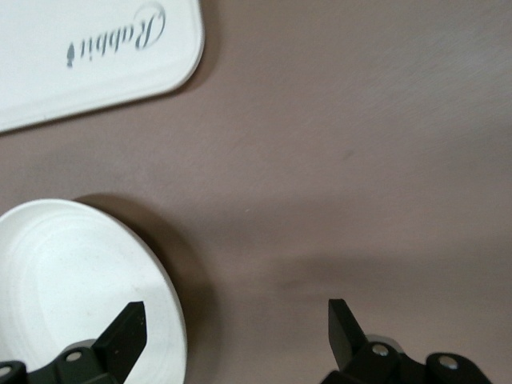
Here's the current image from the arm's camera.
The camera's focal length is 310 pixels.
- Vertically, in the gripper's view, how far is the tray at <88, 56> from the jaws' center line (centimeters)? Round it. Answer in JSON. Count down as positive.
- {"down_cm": -15}
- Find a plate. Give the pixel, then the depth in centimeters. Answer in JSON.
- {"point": [72, 288], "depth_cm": 24}
